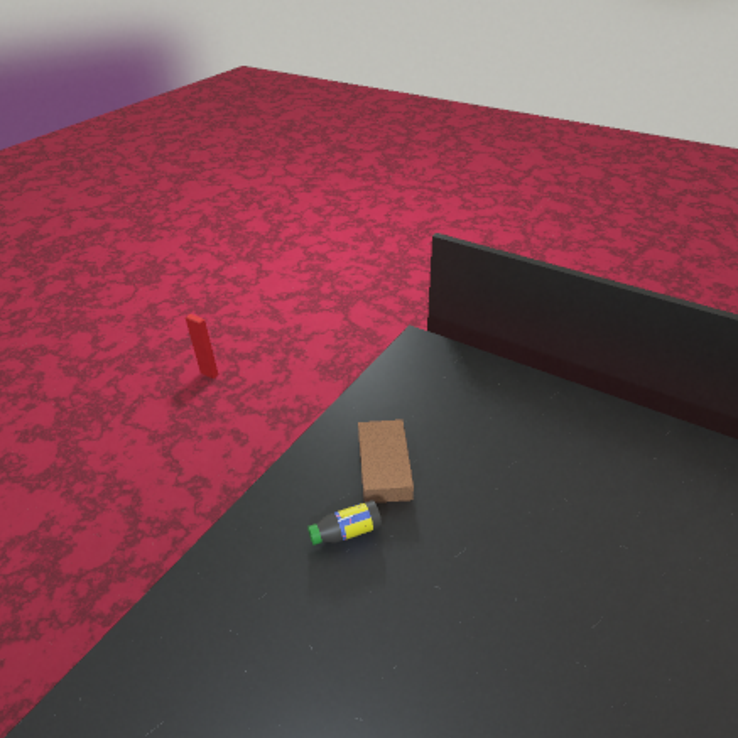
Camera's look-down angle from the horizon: 40 degrees
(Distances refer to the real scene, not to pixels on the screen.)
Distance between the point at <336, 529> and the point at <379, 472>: 13 centimetres
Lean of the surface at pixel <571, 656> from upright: 90 degrees
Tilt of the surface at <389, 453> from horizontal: 0 degrees
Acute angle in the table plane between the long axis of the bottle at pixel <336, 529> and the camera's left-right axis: 21 degrees
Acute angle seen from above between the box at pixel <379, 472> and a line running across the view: 86 degrees
